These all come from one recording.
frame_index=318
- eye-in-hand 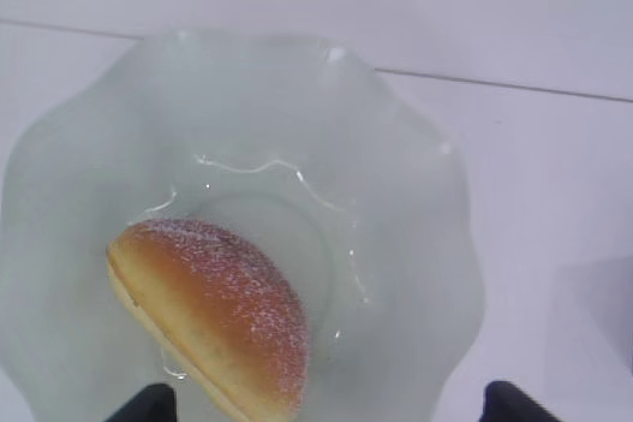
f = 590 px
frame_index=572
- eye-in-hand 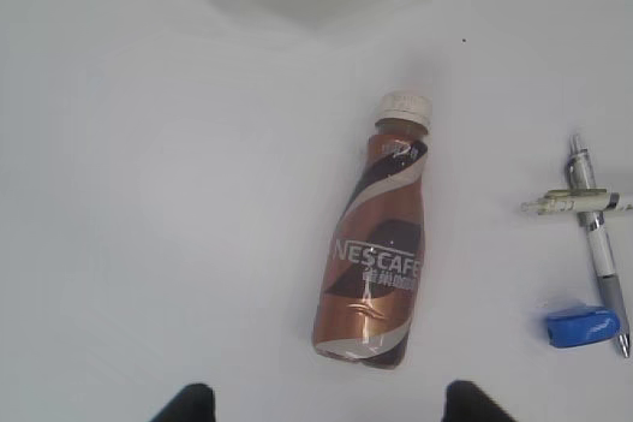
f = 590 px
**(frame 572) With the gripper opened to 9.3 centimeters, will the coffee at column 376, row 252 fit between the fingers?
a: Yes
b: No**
a

